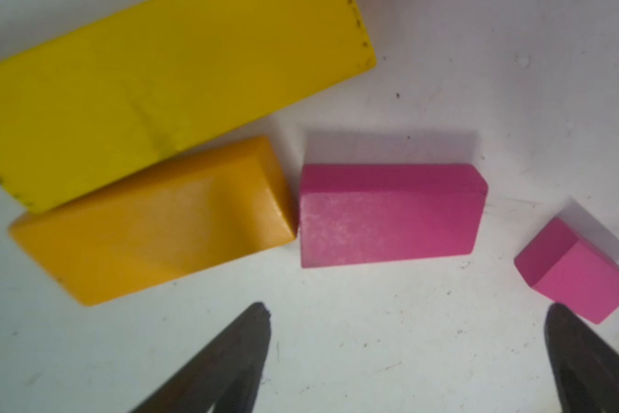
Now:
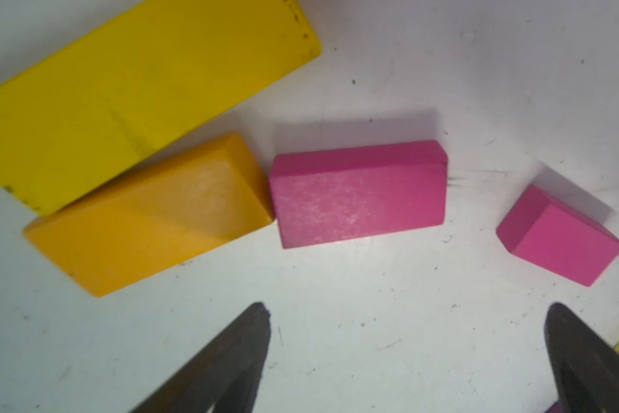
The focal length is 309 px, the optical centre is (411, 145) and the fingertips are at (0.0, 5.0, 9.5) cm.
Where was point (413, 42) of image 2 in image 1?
[467, 61]
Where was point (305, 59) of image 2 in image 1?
[360, 69]
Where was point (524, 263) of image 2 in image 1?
[535, 293]
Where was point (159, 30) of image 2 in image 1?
[202, 18]
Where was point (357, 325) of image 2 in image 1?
[359, 345]
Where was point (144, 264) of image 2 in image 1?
[144, 274]
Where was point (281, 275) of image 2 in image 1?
[288, 290]
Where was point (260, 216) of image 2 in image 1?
[281, 231]
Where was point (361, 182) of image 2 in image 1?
[395, 204]
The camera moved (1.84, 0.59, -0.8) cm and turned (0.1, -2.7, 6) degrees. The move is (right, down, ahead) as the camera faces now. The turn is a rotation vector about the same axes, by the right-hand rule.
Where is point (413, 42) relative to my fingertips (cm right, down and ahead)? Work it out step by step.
Same point in image 1: (467, 61)
Lens distortion: small
Corrected for the turn = (467, 61) rotated by (-0.1, 2.7, -6) degrees = (473, 55)
Parallax in x = 473 - 413 = 60 px
Pixels from centre = 473 - 411 = 62 px
Depth = (focal length * move right - pixels from centre * move ahead) / parallax = (309 * 1.84 - 62 * (-0.8)) / 60 = (568.56 - (-49.6)) / 60 = 618.16 / 60 = 10.3 cm
Right of the camera: about 0.1 cm
Down from the camera: about -3.2 cm
Offset = (right, down, depth) - fingertips = (0.1, -3.2, 10.3) - (0.0, 5.0, 9.5) = (0.1, -8.2, 0.8) cm
If I closed now, would that point be between the fingertips? no
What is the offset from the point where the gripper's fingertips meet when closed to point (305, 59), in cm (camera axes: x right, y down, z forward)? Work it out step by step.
Same point in image 1: (360, 69)
Lens distortion: small
Corrected for the turn = (360, 69) rotated by (-0.1, 2.7, -6) degrees = (367, 75)
Parallax in x = 367 - 305 = 62 px
Pixels from centre = 367 - 411 = -44 px
Depth = (focal length * move right - pixels from centre * move ahead) / parallax = (309 * 1.84 - (-44) * (-0.8)) / 62 = (568.56 - 35.2) / 62 = 533.36 / 62 = 8.6 cm
Right of the camera: about -2.9 cm
Down from the camera: about -2.2 cm
Offset = (right, down, depth) - fingertips = (-2.9, -2.2, 8.6) - (0.0, 5.0, 9.5) = (-2.9, -7.2, -0.9) cm
If I closed now, would that point be between the fingertips? no
